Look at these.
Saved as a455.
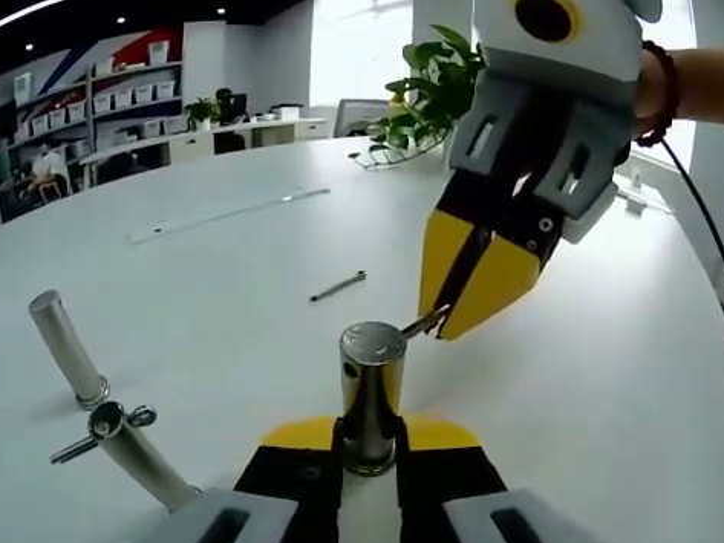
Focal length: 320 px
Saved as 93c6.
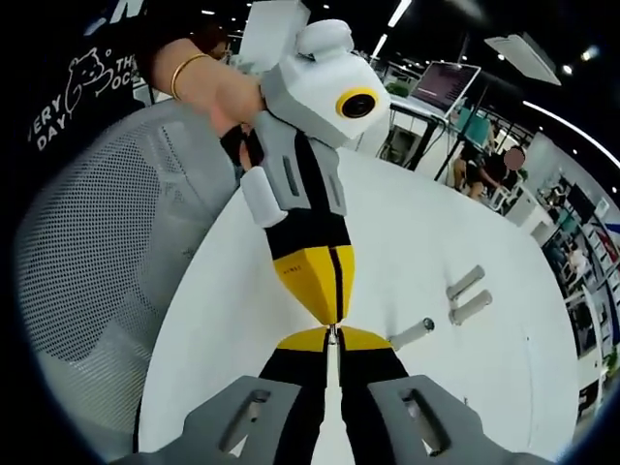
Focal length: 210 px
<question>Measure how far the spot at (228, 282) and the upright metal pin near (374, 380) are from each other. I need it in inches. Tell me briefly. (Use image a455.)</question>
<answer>My estimate is 7.6 in.</answer>
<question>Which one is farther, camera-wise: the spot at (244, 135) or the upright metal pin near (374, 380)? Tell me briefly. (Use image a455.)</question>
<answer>The spot at (244, 135) is the more distant one.</answer>
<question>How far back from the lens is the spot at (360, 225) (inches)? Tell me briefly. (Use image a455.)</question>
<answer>Roughly 14.0 in from the viewpoint.</answer>
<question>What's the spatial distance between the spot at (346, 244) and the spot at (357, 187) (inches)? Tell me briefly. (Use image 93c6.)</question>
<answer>It comes to 10.7 in.</answer>
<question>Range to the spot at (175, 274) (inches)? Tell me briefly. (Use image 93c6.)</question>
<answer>9.5 in.</answer>
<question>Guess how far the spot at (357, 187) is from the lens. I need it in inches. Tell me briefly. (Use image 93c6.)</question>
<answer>About 15.0 in from the camera.</answer>
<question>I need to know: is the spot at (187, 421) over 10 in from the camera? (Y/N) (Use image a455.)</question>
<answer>N</answer>
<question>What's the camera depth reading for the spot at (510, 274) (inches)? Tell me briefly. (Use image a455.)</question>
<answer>Maybe 4.4 in.</answer>
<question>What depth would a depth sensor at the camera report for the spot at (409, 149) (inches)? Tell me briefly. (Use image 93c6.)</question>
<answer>Around 80.0 in.</answer>
